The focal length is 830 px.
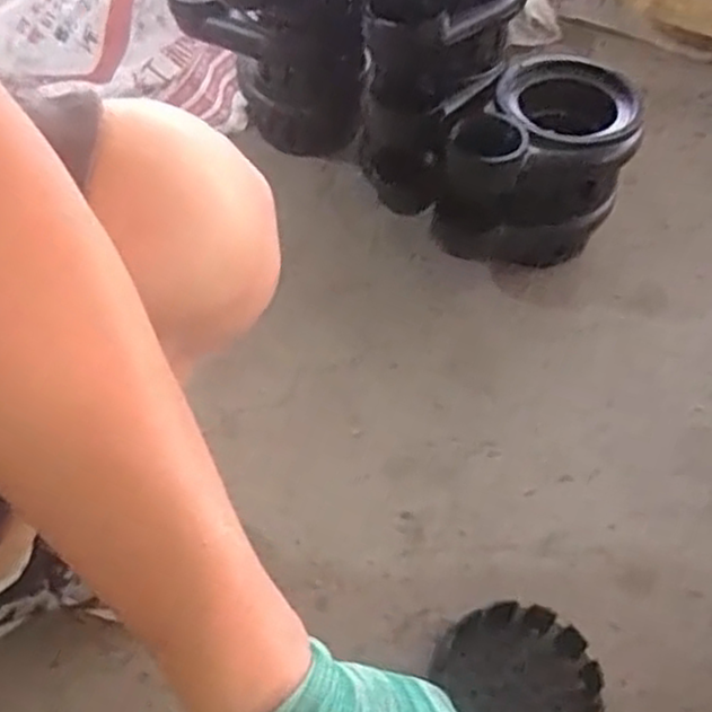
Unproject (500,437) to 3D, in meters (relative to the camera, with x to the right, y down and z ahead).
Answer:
(0.140, 0.079, 0.808)

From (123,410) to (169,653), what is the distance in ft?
0.280

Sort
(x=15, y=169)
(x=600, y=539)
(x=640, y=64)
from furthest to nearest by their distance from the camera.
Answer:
1. (x=640, y=64)
2. (x=600, y=539)
3. (x=15, y=169)

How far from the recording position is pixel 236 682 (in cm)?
27.6

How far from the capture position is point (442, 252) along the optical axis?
0.906m

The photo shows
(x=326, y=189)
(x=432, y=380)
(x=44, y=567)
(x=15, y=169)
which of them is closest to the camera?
(x=15, y=169)

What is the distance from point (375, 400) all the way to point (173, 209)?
1.646 feet

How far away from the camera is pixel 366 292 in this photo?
90.0cm

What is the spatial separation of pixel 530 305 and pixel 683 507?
25.6 cm

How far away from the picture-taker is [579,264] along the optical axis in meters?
0.907

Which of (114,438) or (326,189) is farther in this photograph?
(326,189)

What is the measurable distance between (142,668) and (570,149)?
23.35 inches

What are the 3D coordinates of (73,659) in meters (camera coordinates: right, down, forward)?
(-0.232, 0.250, 0.676)

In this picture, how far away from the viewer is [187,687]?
0.925ft

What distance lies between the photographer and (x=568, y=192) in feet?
2.677

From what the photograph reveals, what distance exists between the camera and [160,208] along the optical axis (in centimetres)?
34.6

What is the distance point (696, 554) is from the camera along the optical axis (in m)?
0.750

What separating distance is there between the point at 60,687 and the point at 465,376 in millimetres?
463

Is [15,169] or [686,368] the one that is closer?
[15,169]

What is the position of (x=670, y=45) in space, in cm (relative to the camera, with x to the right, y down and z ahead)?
(42.3, -41.7, 112.5)

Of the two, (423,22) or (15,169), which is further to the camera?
(423,22)

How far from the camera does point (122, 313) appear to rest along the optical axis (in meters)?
0.293

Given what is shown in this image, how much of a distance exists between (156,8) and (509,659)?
2.892 feet
